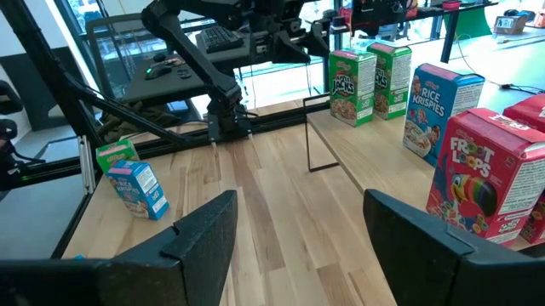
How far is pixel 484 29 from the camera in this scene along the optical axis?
3.592 m

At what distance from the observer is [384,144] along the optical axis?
441 millimetres

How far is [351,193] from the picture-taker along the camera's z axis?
572 millimetres

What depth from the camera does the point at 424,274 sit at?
0.068m

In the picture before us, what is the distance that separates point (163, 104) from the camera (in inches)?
43.63

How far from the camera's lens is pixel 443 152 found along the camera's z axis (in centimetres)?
27.5

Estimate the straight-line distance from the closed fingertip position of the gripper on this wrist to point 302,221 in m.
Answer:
0.433

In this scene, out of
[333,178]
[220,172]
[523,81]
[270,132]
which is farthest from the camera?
[523,81]

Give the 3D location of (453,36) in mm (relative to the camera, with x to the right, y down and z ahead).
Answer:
(1847, -1234, 2886)

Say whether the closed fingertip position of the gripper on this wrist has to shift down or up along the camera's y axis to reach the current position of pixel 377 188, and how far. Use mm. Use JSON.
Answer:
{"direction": "down", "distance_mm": 27}

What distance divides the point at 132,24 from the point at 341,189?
1619 mm

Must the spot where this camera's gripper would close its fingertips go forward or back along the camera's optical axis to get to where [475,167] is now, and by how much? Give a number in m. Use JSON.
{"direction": "forward", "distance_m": 0.131}

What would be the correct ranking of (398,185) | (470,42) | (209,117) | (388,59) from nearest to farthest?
(398,185) → (388,59) → (209,117) → (470,42)

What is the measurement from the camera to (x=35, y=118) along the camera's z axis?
325.6 centimetres

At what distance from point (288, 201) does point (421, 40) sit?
3.917 metres

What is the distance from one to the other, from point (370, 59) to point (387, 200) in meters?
0.390

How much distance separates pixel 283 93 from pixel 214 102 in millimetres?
2386

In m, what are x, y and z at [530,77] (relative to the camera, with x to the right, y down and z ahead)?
(2.584, -0.778, 2.800)

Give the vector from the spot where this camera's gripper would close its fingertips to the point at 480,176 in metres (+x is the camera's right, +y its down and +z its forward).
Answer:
(0.164, 0.001, 0.127)

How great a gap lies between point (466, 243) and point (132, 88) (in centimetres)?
127.1

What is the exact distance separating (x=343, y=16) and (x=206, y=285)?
2.701 metres

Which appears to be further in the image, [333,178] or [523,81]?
[523,81]

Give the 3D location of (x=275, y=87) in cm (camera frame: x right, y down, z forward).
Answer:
(-3.2, -76.1, 319.8)

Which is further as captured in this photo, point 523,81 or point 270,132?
point 523,81

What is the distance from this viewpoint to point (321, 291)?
408 millimetres

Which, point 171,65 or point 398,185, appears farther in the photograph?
point 171,65

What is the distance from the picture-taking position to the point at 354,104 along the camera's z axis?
0.474m
